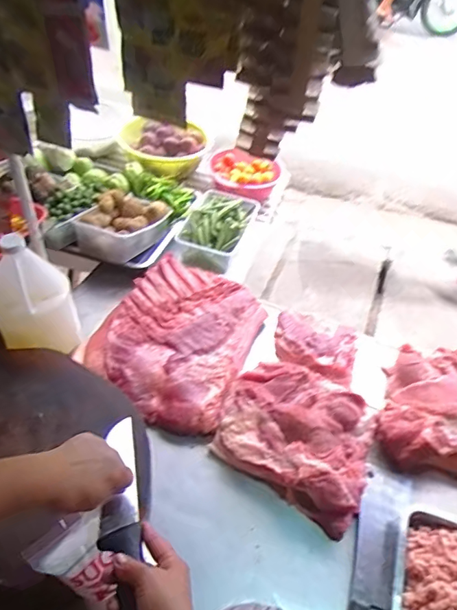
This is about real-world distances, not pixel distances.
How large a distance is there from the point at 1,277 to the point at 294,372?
1.843 ft

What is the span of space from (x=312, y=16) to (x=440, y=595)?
0.762 metres

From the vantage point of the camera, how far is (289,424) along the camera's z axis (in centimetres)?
83.6

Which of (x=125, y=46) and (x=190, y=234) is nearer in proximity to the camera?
(x=125, y=46)

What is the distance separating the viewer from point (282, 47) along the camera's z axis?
1.835 ft

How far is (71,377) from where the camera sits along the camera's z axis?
858mm

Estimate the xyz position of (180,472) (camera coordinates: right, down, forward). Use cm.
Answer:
(-8.5, 29.3, 83.6)

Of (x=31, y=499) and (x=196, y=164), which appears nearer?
(x=31, y=499)

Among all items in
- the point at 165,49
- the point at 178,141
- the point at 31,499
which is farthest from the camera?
the point at 178,141

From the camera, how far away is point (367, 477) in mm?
811

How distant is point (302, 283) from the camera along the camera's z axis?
2219mm

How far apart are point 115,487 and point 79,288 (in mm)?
633

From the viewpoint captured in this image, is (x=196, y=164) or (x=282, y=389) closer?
(x=282, y=389)

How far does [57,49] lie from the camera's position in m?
0.612

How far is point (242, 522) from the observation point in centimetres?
78.5

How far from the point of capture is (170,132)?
1.439 metres

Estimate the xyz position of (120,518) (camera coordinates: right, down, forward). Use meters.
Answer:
(-0.132, 0.261, 0.581)

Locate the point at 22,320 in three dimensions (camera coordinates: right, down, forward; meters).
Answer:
(-0.367, 0.028, 0.848)

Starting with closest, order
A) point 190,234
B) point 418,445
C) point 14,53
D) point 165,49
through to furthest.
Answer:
point 165,49, point 14,53, point 418,445, point 190,234

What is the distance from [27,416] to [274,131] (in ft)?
1.927

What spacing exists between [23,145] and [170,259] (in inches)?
16.39

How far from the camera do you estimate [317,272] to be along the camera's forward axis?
2.287 metres

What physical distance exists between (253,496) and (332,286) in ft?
5.078
